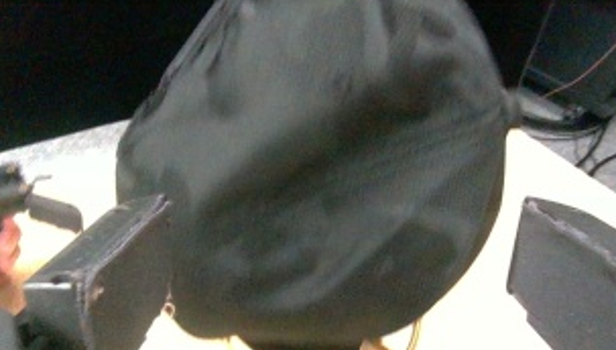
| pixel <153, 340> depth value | 320 mm |
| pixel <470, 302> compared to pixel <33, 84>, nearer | Pixel <470, 302> |
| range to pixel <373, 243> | 162 mm |
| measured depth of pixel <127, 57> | 1168 mm |
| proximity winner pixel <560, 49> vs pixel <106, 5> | Pixel <106, 5> |
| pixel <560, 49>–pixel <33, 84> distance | 1543 mm |
